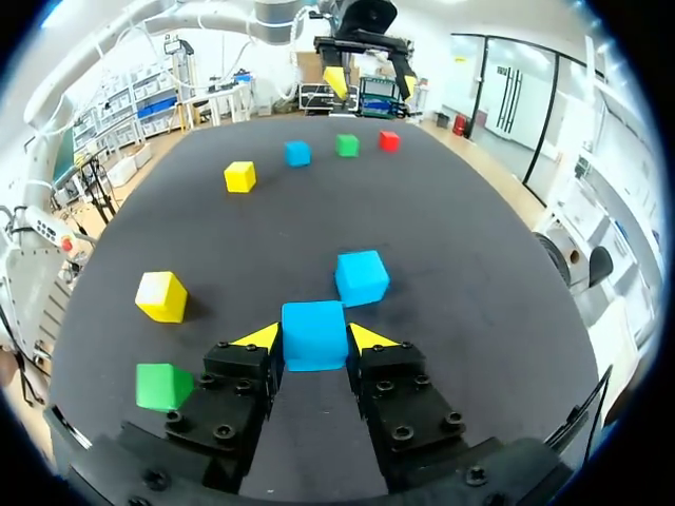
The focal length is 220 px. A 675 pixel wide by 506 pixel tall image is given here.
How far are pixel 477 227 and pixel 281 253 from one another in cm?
24.7

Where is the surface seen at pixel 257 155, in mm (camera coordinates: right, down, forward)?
(-111, -154, 351)

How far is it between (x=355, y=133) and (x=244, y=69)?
3.901m

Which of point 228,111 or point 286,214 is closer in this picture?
point 286,214

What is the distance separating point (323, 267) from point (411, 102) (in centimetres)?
463.9

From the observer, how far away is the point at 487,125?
2.801 meters

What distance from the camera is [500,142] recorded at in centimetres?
260.3

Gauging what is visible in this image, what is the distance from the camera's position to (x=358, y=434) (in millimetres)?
99

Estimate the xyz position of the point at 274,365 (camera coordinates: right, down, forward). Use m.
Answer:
(-0.020, 0.050, 0.081)

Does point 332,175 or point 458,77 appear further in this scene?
point 458,77

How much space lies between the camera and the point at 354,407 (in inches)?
4.43

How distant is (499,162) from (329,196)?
155.82 inches

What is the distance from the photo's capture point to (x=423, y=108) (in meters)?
3.554

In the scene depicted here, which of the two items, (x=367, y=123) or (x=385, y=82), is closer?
(x=367, y=123)

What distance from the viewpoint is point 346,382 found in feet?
0.411

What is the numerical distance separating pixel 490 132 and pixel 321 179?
440.9 cm

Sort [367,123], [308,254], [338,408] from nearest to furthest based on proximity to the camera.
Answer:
1. [338,408]
2. [308,254]
3. [367,123]

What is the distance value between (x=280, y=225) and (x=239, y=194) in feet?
0.278

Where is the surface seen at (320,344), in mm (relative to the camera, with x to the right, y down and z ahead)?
(-1, 44, 92)

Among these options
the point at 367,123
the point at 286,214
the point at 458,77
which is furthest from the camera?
the point at 458,77

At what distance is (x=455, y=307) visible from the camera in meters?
0.164

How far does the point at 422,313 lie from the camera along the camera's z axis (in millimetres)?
161

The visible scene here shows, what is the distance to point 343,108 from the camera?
220.2 cm
